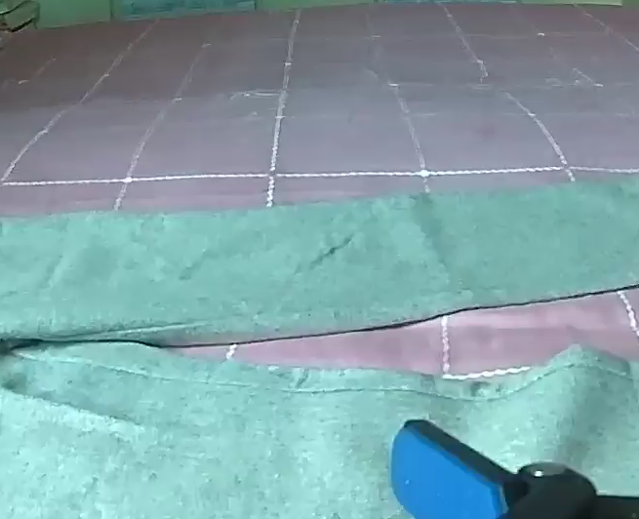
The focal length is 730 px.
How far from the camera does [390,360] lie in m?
0.48

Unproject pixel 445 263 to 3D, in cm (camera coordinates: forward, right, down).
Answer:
(58.4, 10.3, 0.4)

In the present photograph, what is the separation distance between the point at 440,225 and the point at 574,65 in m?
0.55

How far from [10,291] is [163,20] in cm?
103.6

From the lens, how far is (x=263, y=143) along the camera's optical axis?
79.3 centimetres

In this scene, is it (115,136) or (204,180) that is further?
(115,136)

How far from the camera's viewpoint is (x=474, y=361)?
47.9 centimetres

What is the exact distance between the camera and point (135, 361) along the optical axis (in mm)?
478

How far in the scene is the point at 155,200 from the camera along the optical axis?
68.9cm

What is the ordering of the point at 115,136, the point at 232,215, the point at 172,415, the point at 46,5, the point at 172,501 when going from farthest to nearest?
the point at 46,5
the point at 115,136
the point at 232,215
the point at 172,415
the point at 172,501

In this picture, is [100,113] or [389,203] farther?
[100,113]

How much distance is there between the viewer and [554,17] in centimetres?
130.1

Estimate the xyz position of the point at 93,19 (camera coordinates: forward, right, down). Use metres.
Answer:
(1.962, -0.646, -0.713)

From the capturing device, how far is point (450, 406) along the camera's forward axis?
17.11 inches

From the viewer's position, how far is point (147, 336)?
1.644 ft

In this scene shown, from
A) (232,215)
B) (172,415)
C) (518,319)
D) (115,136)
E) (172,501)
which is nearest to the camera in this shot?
(172,501)

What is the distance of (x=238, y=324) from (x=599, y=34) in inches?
39.09

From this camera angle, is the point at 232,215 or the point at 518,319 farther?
the point at 232,215

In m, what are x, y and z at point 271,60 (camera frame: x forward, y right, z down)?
(1.104, -0.069, -0.311)

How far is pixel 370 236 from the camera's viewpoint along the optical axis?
0.62 meters

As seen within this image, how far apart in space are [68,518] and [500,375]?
284mm

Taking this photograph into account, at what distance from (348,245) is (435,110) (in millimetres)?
315

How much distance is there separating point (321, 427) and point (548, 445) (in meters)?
0.14
